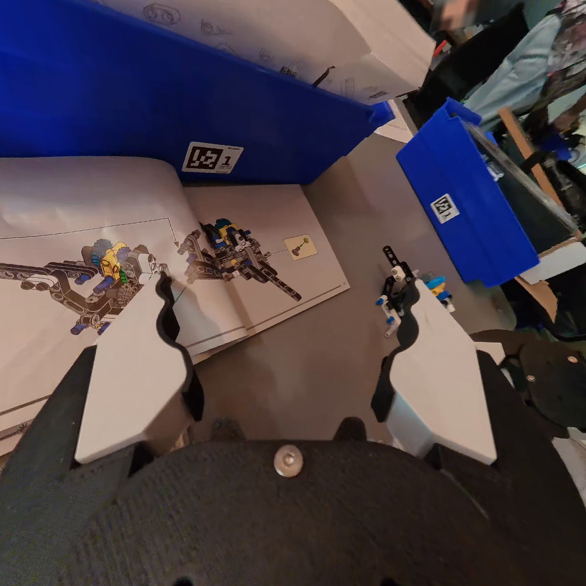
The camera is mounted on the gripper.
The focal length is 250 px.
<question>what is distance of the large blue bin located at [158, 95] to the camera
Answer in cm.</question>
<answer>12.0 centimetres</answer>
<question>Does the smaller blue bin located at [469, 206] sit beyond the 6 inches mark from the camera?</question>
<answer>yes</answer>
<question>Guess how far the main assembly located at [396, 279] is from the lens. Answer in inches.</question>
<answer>10.2 inches</answer>
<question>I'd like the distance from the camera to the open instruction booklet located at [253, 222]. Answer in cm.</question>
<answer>21.9 centimetres</answer>
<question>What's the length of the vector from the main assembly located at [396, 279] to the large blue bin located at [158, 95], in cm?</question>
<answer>23.8 centimetres</answer>
